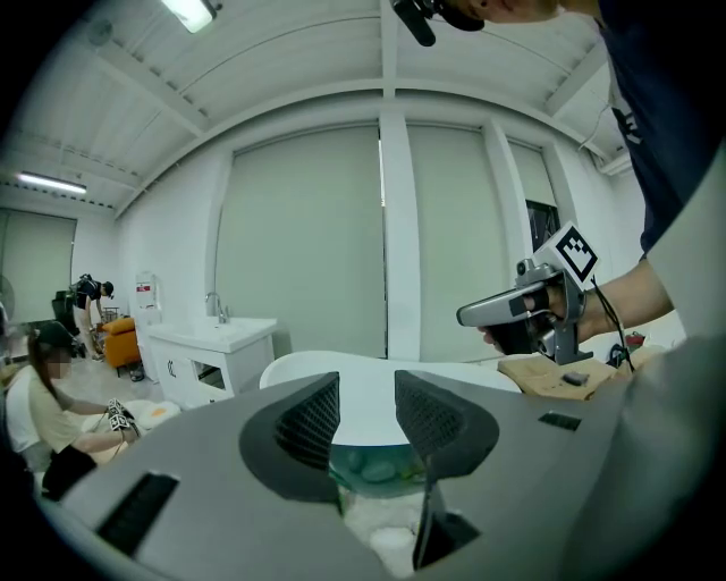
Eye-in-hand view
Q1. Tell me if the tub at [374, 380] is beyond 1.6 m from the camera. (Y/N)
A1. N.

Q2. Based on this photo, what's the distance between the tub at [374, 380] and the spot at pixel [418, 304]? Tell me briefly.
A2. It's about 0.557 m.

Q3. Depth check: is the spot at pixel [270, 373] in front of the spot at pixel [464, 149] from the camera's point of view? (Y/N)
A3. Y.

Q4. Does the spot at pixel [448, 186] fall at a range of less than 0.63 m from the camera? (Y/N)
A4. N.

Q5. I'd like the distance from the camera to the spot at pixel [313, 361]. Tell me briefly.
A5. Close to 0.979 m.

Q6. What is the depth value of the spot at pixel [478, 243]? Tell me briefly.
A6. I'd estimate 1.144 m.

Q7. Guess how far the spot at pixel [478, 347] is from the lens. Tell me briefly.
A7. 1.172 m or so.

Q8. From where this photo was taken, how far away is the spot at pixel [418, 304]? Tell me briefly.
A8. 1.059 m, roughly.

